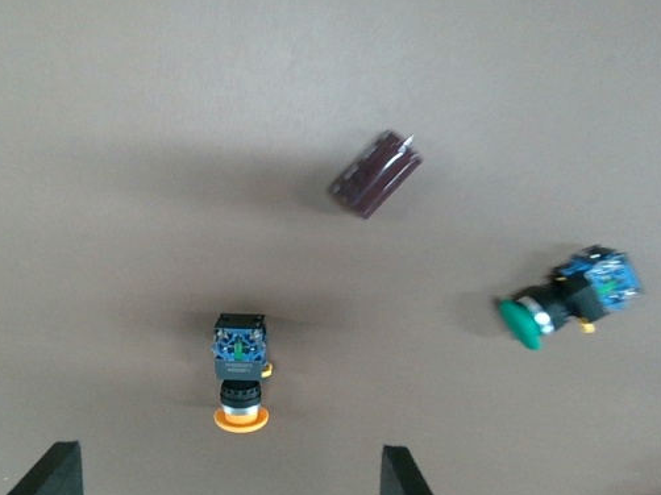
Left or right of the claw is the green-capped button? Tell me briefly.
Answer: From what I can see, right.
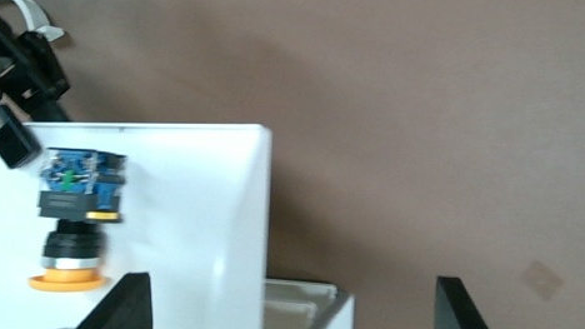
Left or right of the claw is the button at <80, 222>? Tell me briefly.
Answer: From what I can see, left.
